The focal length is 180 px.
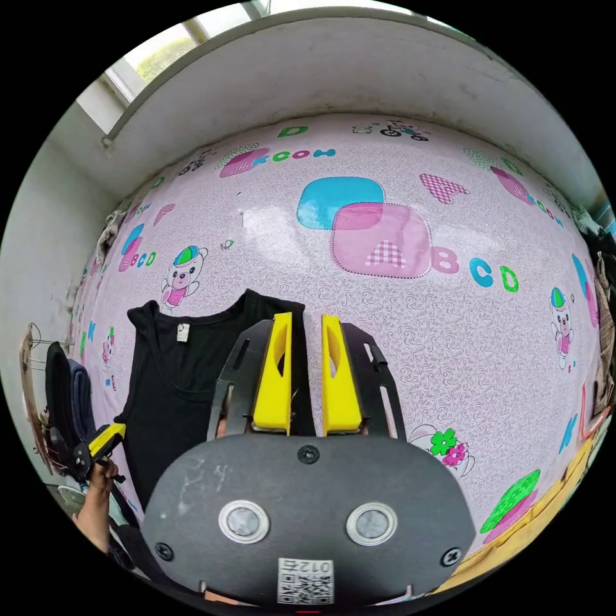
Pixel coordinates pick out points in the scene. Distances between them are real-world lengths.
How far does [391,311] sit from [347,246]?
0.165m

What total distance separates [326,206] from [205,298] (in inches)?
14.86

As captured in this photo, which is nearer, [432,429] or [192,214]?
[432,429]

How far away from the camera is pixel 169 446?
0.322 metres

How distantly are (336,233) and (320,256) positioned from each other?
0.233ft

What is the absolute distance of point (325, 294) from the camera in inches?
13.52

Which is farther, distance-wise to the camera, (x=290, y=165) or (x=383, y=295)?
(x=290, y=165)

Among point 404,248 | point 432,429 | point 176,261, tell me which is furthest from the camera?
point 176,261

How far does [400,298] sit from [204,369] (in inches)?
17.11

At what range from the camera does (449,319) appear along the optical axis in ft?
0.923

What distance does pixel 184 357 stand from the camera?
1.211 feet

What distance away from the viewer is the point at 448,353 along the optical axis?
0.876ft

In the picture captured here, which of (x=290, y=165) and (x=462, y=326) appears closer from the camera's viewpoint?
(x=462, y=326)

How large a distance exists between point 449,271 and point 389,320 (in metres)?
0.179

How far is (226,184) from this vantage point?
21.26 inches

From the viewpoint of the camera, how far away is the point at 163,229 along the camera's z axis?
573mm

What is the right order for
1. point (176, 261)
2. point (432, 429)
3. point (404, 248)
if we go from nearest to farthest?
point (432, 429) < point (404, 248) < point (176, 261)

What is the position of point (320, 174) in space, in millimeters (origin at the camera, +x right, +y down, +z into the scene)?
(35, -422, 442)

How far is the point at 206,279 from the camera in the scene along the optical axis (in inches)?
16.57

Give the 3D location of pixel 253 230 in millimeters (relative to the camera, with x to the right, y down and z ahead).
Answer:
(-147, -226, 430)

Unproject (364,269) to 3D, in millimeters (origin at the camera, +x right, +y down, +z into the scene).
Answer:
(109, -92, 340)

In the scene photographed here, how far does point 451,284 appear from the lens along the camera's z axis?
29.5cm

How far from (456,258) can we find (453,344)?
0.189 m
